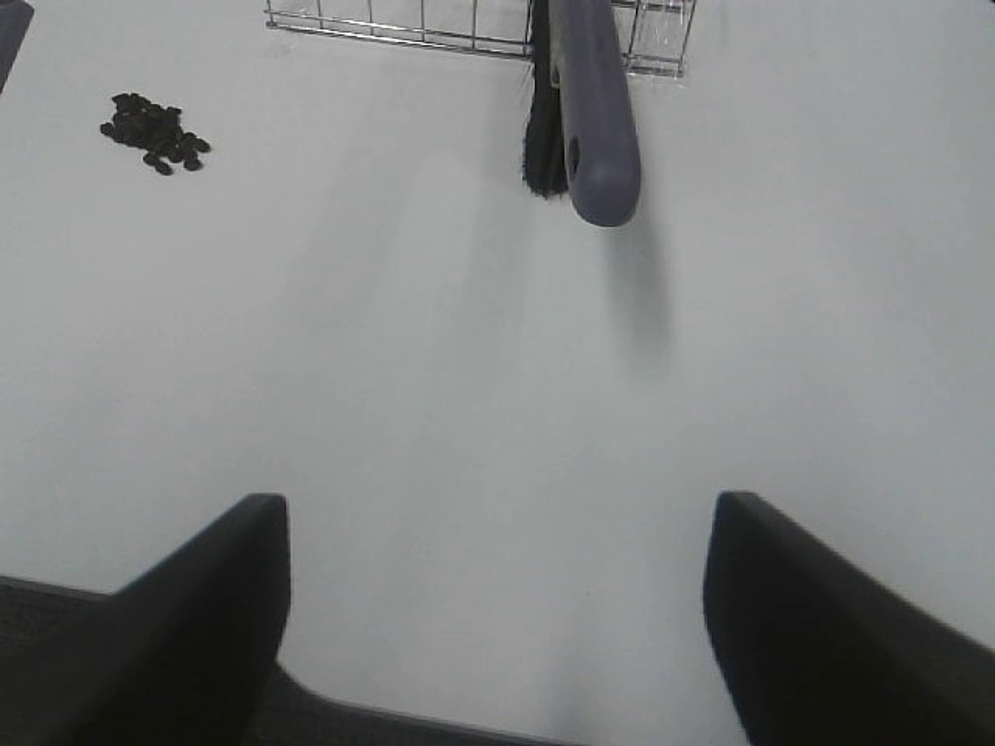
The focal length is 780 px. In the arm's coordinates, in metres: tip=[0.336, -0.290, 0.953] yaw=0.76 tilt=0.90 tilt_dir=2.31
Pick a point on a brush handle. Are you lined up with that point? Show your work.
Brush handle: pixel (599, 125)
Spot straight below the gripper: (470, 710)
Error right in the picture ≈ 0.046 m
Error up in the picture ≈ 0.195 m
Picture right, in the arm's axes = (cos(yaw), sin(yaw)) = (cos(0.76), sin(0.76)) = (0.725, 0.689)
Picture up, in the arm's axes = (-sin(yaw), cos(yaw)) = (-0.689, 0.725)
Move = error right × picture right + error up × picture up = 0.046 × (0.725, 0.689) + 0.195 × (-0.689, 0.725) = (-0.101, 0.173) m
Goal = tip + move = (0.336, -0.290) + (-0.101, 0.173) = (0.235, -0.117) m
Length of the move = √((-0.101)² + 0.173²) = 0.200 m
Lined up (within 0.02 m)? 0.200 ≥ 0.02, so no
